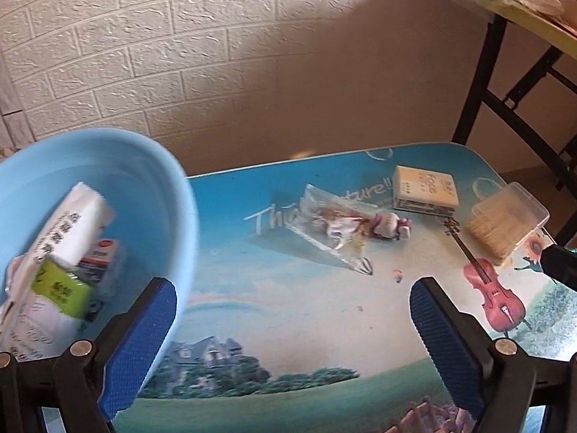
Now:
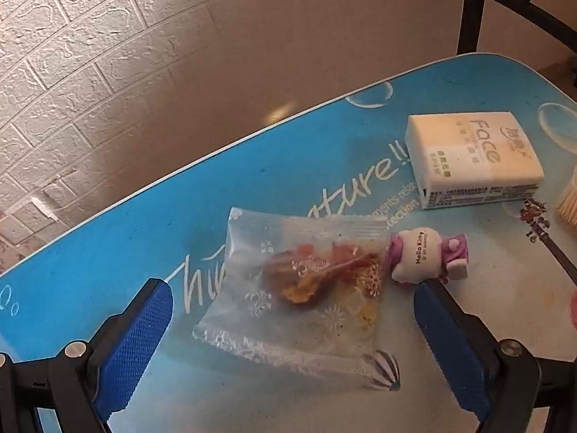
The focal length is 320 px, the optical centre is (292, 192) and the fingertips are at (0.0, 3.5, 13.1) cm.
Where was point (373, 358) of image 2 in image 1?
[361, 260]
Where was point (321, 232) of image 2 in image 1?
[347, 204]
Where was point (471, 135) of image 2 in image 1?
[424, 179]
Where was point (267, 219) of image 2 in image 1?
[323, 193]
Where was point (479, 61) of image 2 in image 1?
[448, 148]
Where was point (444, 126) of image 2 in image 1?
[412, 173]
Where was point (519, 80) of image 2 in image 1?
[469, 163]
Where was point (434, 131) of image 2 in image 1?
[406, 174]
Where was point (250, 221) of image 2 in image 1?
[316, 191]
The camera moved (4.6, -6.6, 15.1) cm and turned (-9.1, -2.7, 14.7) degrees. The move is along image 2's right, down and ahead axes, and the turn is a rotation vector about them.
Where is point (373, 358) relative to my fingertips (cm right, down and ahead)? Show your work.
Same point in image 1: (361, 260)
Lens distortion: too large to triangulate
Estimated depth ≈ 10.9 cm
Right of the camera ≈ 3.1 cm
Down from the camera ≈ 6.4 cm
Offset = (right, down, depth) − fingertips = (3.1, 6.4, 10.9) − (0.0, 3.5, 13.1) = (3.1, 2.9, -2.2) cm
Between the fingers? no
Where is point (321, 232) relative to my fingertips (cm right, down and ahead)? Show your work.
Same point in image 1: (347, 204)
Lens distortion: small
Corrected for the turn = (347, 204) rotated by (9.1, 2.7, -14.7) degrees = (358, 137)
Parallax in y = 137 − 232 = -95 px
Pixels from centre = 137 − 192 = -55 px
Depth = (focal length × move down − pixels from centre × move ahead) / parallax = (320 × (-6.6) − (-55) × 15.1) / (-95) = (-2112 − (-830.5)) / (-95) = -1281.5 / (-95) = 13.5 cm
Right of the camera = (x − centre x) × depth / focal length = (321 − 292) × 13.5 / 320 = 1.2 cm
Down from the camera = (y − centre y) × depth / focal length = (232 − 192) × 13.5 / 320 = 1.7 cm
Offset = (right, down, depth) − fingertips = (1.2, 1.7, 13.5) − (0.0, 3.5, 13.1) = (1.2, -1.8, 0.4) cm
Between the fingers? maybe
